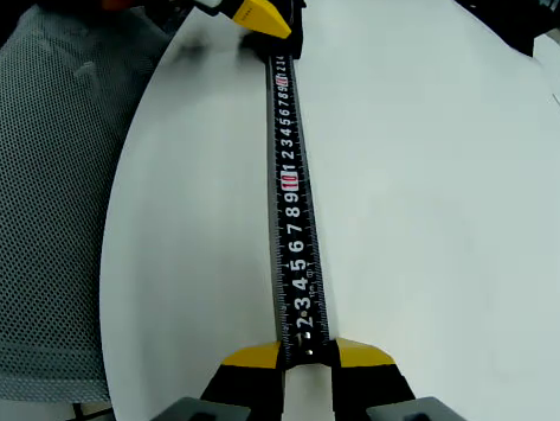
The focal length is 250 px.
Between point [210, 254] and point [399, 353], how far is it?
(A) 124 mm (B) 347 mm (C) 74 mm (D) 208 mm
(A) 124 mm

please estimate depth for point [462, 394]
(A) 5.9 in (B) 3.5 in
(B) 3.5 in

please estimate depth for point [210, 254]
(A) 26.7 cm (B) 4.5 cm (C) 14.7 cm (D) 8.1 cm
(C) 14.7 cm

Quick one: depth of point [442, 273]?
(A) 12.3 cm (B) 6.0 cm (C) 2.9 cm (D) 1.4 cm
(A) 12.3 cm

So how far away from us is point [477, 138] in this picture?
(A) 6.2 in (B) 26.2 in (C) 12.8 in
(A) 6.2 in

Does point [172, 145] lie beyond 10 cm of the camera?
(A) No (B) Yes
(B) Yes

